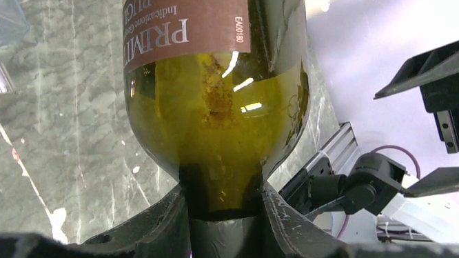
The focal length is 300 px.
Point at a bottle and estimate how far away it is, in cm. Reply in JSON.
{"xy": [216, 77], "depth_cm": 9.3}
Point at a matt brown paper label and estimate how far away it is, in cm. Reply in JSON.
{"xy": [185, 17], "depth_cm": 9.0}
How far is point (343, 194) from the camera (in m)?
0.454
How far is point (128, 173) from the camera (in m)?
0.287
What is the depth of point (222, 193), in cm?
10.6
